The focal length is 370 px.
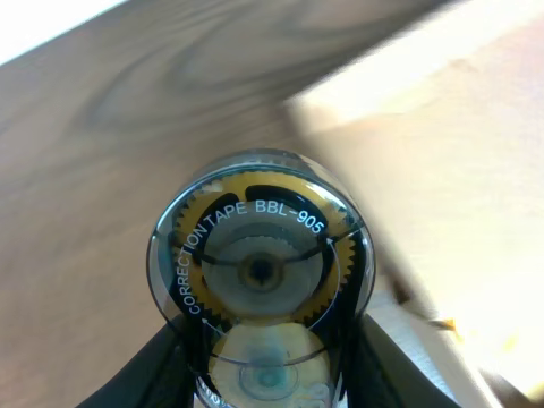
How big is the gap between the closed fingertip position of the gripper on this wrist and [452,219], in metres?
0.152

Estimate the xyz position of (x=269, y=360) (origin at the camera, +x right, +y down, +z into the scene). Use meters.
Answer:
(-0.001, 0.034, 0.079)

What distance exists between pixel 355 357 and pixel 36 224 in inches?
13.16

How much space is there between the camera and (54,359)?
302 millimetres

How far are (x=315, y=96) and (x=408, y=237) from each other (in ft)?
0.329

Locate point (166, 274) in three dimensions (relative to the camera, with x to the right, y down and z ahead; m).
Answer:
(-0.023, 0.016, 0.080)

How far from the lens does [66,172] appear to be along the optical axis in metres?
0.330

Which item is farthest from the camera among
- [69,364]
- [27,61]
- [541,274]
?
[27,61]

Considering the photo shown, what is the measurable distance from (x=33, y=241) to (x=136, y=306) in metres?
0.114

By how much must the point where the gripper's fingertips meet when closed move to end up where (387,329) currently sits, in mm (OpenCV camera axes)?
(89, 61, 184)

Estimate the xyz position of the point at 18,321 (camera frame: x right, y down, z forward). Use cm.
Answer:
(-21.8, 10.1, 31.1)

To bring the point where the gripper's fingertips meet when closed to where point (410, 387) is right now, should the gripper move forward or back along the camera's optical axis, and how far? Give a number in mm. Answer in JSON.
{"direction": "back", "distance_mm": 35}

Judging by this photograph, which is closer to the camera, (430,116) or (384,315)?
(430,116)

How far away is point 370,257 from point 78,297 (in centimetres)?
30.3

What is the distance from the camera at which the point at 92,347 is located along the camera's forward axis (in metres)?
0.300

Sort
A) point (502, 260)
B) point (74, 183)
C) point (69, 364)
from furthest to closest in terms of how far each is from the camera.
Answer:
point (74, 183), point (69, 364), point (502, 260)

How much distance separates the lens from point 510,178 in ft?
0.673

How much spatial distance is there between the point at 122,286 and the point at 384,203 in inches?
8.78

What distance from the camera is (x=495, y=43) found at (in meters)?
0.227

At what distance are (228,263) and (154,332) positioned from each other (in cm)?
25.1

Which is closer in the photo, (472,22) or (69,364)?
(472,22)

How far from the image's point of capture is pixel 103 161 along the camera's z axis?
0.328 m

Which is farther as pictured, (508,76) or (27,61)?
(27,61)

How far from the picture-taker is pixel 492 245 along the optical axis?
19.7cm

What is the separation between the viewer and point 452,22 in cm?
22.5

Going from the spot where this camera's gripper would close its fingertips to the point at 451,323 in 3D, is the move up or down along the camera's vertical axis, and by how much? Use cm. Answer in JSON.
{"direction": "down", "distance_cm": 2.8}

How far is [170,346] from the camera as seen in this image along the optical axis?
74 mm
